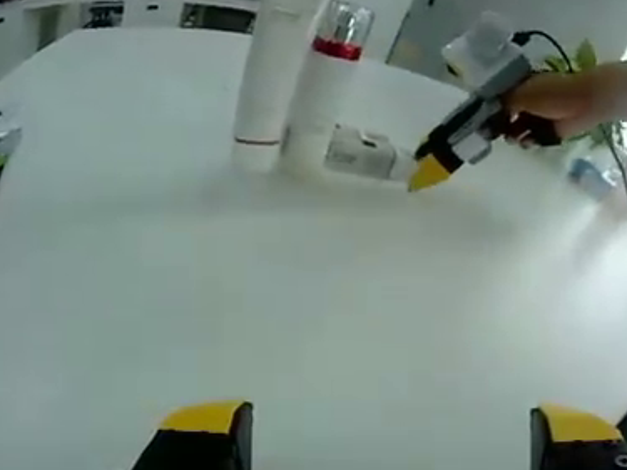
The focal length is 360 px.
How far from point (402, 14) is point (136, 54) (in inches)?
101.16

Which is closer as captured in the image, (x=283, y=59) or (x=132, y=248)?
(x=132, y=248)

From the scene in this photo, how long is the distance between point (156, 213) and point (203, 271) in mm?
70

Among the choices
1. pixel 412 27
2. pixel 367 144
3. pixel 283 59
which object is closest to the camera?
pixel 283 59

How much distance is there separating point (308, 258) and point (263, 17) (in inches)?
7.27

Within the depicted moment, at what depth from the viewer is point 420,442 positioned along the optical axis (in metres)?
0.157

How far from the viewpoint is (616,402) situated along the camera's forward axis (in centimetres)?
18.9

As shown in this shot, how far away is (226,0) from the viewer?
6.849 ft

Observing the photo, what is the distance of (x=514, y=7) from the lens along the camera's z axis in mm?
2109

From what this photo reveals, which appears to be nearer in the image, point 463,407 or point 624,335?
point 463,407

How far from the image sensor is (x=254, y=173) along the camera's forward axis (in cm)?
31.9

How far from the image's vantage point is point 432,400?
179 mm

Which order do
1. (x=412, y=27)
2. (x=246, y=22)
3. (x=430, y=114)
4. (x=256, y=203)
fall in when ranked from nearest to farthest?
(x=256, y=203)
(x=430, y=114)
(x=246, y=22)
(x=412, y=27)

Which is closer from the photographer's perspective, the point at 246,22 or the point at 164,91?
the point at 164,91

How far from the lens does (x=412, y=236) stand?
309mm

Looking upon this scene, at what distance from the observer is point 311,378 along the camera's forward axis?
0.178 meters

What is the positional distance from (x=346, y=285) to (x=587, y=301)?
0.940 ft

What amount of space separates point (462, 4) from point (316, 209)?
10.986 feet

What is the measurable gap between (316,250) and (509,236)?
0.245 metres

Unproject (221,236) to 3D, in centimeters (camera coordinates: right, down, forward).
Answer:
(-6.6, 0.1, 24.8)

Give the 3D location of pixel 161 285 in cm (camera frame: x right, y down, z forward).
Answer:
(-9.5, 2.9, 20.2)

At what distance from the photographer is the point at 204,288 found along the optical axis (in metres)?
0.209

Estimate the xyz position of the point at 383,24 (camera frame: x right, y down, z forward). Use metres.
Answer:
(0.478, -1.717, 2.466)
